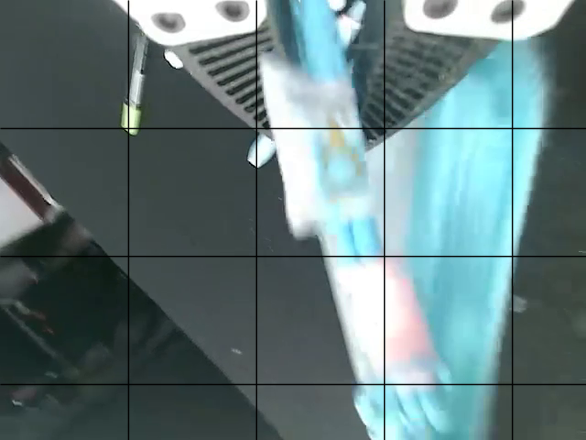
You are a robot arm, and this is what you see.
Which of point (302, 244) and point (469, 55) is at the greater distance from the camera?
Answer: point (302, 244)
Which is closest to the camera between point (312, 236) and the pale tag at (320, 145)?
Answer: the pale tag at (320, 145)
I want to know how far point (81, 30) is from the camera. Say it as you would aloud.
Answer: thirty-three centimetres
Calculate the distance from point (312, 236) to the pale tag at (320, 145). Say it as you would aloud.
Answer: twenty-six centimetres
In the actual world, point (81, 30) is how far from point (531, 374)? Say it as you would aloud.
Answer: forty-seven centimetres
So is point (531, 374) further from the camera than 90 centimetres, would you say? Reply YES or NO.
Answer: NO
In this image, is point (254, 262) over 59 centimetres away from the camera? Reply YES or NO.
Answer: NO
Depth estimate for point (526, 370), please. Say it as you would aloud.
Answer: thirty-six centimetres
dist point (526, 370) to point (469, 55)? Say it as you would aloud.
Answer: thirty-six centimetres
